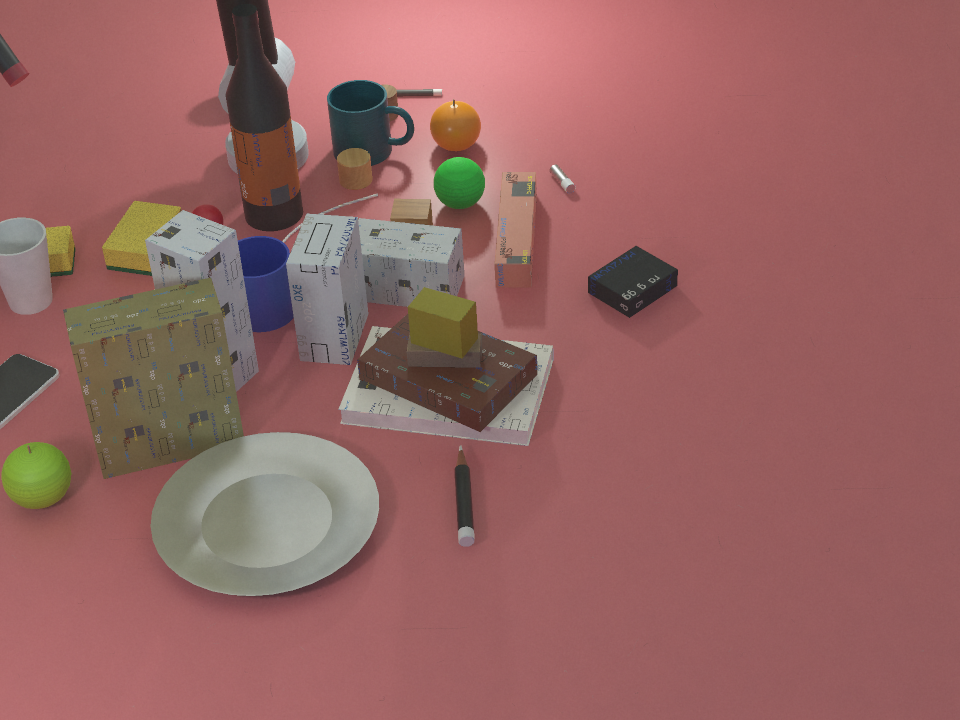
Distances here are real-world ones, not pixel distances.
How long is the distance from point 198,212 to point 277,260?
0.538 feet

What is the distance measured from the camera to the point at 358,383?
2.144 m

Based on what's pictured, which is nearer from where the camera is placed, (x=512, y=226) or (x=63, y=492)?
(x=63, y=492)

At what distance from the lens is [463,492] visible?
79.16 inches

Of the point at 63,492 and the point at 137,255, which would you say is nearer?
the point at 63,492

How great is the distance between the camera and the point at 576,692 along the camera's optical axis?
1.820 m

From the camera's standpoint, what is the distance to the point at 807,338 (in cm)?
220.2

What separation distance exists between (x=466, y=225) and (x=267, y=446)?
46.9 cm

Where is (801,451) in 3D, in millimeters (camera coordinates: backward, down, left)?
(-2059, 100, -352)

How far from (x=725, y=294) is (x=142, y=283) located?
2.364ft

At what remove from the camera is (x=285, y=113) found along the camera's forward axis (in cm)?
232.0

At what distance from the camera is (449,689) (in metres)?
1.830

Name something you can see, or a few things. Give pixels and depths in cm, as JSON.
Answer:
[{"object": "cylinder", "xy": [354, 168], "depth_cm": 244.7}, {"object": "box", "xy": [632, 281], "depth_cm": 225.5}]

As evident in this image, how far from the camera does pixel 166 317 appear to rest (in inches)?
77.82

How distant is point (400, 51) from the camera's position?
8.947 feet

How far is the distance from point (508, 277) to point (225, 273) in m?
0.380

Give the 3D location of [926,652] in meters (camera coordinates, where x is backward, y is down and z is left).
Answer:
(-1.838, 0.286, -0.437)
